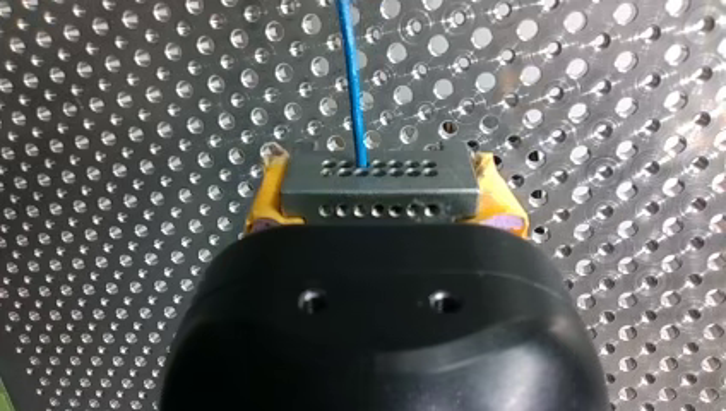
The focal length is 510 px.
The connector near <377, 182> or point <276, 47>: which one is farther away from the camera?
point <276, 47>
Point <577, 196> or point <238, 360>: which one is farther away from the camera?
point <577, 196>
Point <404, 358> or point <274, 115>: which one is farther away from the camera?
point <274, 115>
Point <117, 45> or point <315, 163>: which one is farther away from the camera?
point <117, 45>
